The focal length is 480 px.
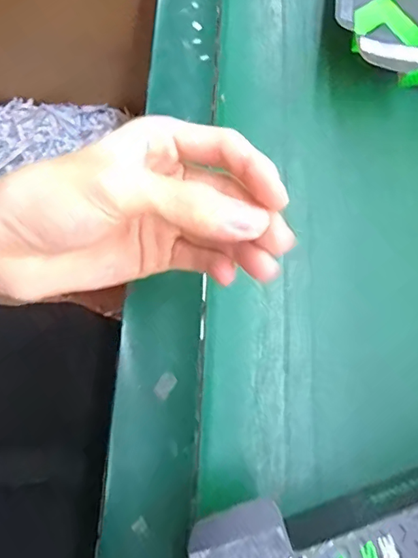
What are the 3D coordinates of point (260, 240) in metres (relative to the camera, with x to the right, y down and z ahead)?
(0.020, -0.016, 0.190)

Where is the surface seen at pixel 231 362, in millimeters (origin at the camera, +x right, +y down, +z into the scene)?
(14, 48, 326)

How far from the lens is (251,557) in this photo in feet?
0.866

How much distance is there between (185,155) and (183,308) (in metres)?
0.133

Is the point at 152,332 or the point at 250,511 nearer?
the point at 250,511

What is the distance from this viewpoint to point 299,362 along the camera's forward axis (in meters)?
0.326

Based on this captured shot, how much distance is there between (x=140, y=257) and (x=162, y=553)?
0.167 m

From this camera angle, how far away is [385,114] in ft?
1.157

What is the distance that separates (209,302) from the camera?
33.1 cm

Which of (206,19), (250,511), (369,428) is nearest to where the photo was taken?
(250,511)

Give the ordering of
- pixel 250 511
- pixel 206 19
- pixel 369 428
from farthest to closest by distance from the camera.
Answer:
1. pixel 206 19
2. pixel 369 428
3. pixel 250 511

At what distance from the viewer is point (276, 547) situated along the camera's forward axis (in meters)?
0.264

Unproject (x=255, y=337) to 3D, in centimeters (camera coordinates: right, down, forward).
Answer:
(3.0, 3.4, 32.8)

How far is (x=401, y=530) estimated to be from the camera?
263 mm

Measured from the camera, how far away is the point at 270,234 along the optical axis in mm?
189

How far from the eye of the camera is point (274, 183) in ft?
0.619

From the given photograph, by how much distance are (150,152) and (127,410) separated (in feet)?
0.546

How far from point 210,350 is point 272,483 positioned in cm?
8.0

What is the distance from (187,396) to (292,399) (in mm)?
65

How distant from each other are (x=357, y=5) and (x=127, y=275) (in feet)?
0.816

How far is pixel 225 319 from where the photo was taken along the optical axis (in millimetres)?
330

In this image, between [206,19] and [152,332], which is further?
[206,19]
